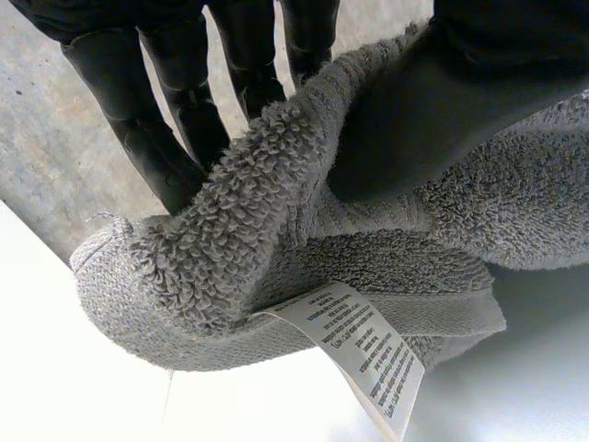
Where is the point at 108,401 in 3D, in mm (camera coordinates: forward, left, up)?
(433, 227, -214)

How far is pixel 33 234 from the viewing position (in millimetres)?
549

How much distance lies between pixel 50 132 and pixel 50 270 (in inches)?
7.97

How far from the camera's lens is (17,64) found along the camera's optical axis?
496 mm

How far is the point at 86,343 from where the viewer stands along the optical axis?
1.556 feet

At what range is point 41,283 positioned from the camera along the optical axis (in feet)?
1.585

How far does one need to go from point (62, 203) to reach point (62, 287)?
13.1cm

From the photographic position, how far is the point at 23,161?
52.8 cm

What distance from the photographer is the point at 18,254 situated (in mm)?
486

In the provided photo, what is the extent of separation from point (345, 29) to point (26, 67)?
19.00 inches

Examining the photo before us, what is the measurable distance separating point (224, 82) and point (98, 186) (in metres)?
0.255

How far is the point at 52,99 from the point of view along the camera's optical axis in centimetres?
51.5

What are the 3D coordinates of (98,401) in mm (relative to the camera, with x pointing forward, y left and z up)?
(422, 231, -209)

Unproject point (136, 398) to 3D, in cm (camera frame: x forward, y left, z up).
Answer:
(47.7, 21.1, -23.2)

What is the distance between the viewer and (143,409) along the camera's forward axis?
471 millimetres

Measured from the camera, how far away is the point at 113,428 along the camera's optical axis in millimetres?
410
